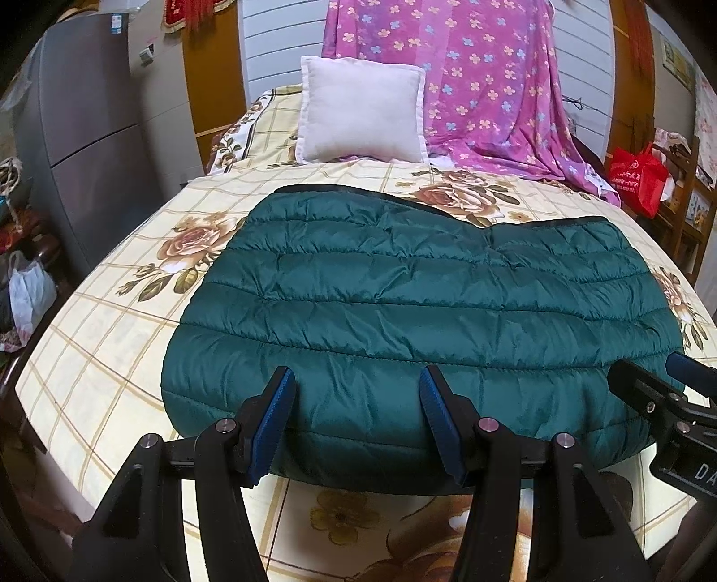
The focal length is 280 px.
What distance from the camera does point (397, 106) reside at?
2.254ft

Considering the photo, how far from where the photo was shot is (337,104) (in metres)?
0.67

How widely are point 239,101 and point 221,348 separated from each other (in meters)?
1.32

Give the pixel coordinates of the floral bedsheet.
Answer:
(108, 323)

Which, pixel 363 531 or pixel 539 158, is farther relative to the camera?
pixel 539 158

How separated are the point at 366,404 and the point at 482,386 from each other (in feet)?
0.19

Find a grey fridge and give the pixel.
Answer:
(81, 143)

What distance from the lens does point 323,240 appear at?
0.21 m

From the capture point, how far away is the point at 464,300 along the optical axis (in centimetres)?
15.9

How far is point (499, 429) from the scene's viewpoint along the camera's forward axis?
71 millimetres

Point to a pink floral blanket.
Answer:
(484, 90)

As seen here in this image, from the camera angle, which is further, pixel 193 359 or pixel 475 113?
pixel 475 113

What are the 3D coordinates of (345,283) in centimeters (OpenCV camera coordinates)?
(-0.8, -1.1, 17.5)

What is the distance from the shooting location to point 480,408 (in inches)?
4.66

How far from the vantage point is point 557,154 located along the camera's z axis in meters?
0.74

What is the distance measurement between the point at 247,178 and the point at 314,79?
0.39m

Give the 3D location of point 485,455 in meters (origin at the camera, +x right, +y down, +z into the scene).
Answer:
(0.036, 0.045, 0.064)

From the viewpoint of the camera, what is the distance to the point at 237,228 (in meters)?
0.44

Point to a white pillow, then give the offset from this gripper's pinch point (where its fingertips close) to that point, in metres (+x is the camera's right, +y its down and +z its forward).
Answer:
(363,117), offset (0.015, -0.579, 0.557)

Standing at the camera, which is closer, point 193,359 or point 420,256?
point 193,359

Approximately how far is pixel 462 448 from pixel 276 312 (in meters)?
0.13

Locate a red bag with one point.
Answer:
(639, 179)
